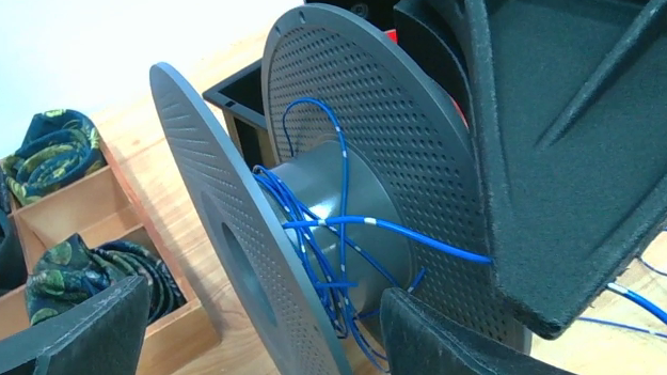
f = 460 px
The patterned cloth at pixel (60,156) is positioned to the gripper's left.
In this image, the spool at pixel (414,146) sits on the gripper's right.
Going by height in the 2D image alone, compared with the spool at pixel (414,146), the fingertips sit lower.
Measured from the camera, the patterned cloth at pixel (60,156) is 424 millimeters away.
